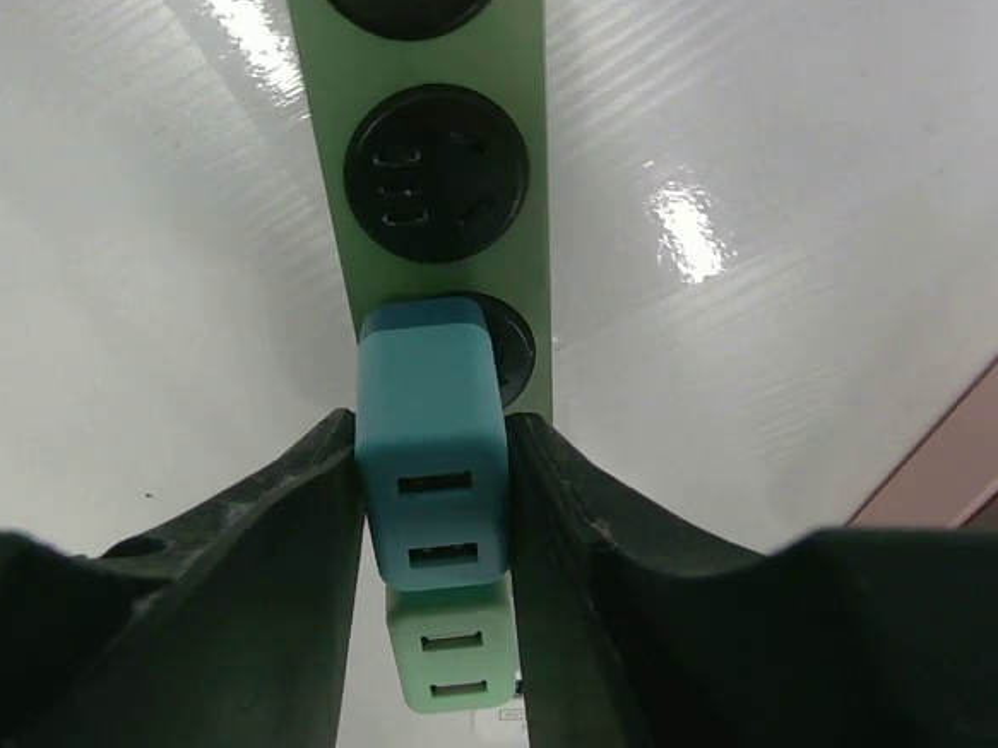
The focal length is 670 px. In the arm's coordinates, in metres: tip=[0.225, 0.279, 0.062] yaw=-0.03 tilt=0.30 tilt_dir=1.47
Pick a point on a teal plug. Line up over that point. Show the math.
Teal plug: pixel (430, 440)
Where the gripper would land: (434, 416)
Error right in the picture ≈ -0.002 m
Error up in the picture ≈ 0.017 m, after correcting for the viewing angle (in raw pixels, the point is below the landing spot)
Picture right, in the arm's axes = (cos(yaw), sin(yaw)) = (cos(-0.03), sin(-0.03)) = (1.000, -0.030)
Picture up, in the arm's axes = (-sin(yaw), cos(yaw)) = (0.030, 1.000)
Move = error right * picture right + error up * picture up = -0.002 * (1.000, -0.030) + 0.017 * (0.030, 1.000) = (-0.001, 0.017) m
Target = tip + move = (0.225, 0.279) + (-0.001, 0.017) = (0.224, 0.296) m
Distance to move = sqrt((-0.001)^2 + 0.017^2) = 0.017 m
Lined up before moving (within 0.02 m)? 0.017 < 0.02, so yes
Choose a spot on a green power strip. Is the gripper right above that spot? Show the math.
Green power strip: pixel (425, 132)
Where the gripper would land: (434, 416)
Error right in the picture ≈ -0.002 m
Error up in the picture ≈ 0.059 m
Picture right, in the arm's axes = (cos(yaw), sin(yaw)) = (cos(-0.03), sin(-0.03)) = (1.000, -0.030)
Picture up, in the arm's axes = (-sin(yaw), cos(yaw)) = (0.030, 1.000)
Move = error right * picture right + error up * picture up = -0.002 * (1.000, -0.030) + 0.059 * (0.030, 1.000) = (0.000, 0.059) m
Target = tip + move = (0.225, 0.279) + (0.000, 0.059) = (0.225, 0.338) m
Distance to move = sqrt(0.000^2 + 0.059^2) = 0.059 m
Lined up (within 0.02 m)? 0.059 >= 0.02, so no
